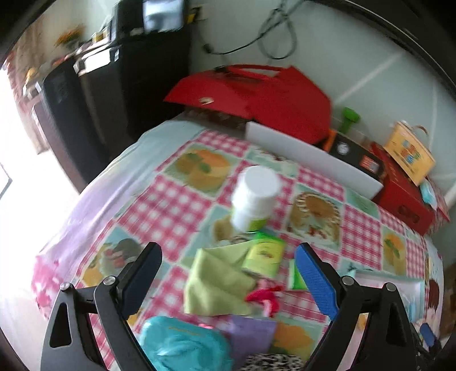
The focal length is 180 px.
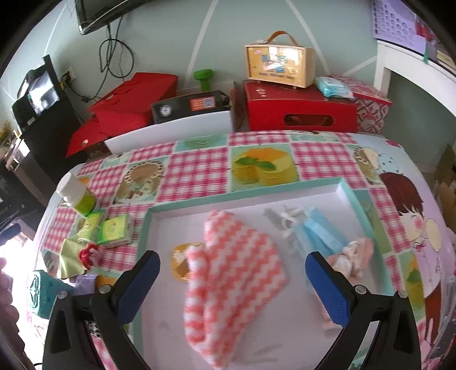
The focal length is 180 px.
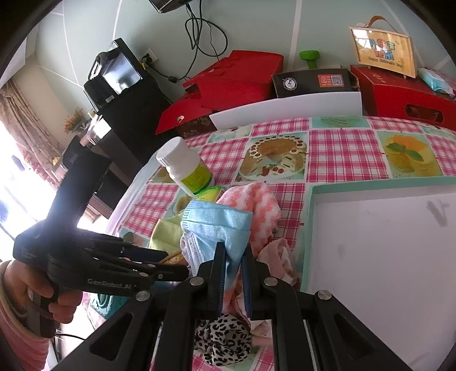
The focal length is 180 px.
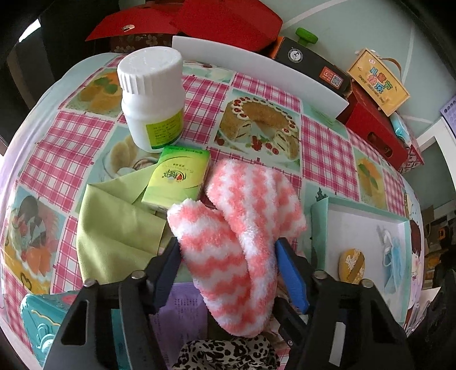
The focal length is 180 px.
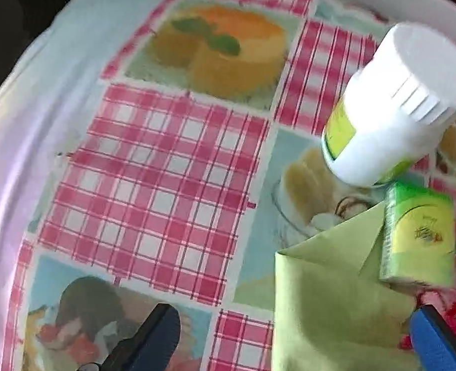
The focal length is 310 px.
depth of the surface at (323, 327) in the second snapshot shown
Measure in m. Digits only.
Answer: 0.134
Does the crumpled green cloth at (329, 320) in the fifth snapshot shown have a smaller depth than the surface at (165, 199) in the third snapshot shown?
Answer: Yes.
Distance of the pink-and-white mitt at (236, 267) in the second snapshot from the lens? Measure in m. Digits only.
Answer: 0.164
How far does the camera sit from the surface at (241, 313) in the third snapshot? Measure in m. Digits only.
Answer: 0.135
